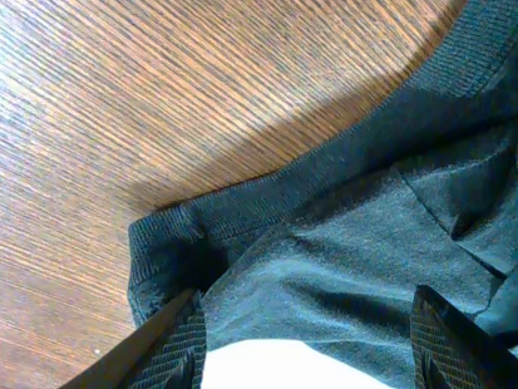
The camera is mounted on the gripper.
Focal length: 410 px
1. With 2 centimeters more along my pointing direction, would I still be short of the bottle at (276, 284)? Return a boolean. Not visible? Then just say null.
null
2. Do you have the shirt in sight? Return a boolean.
true
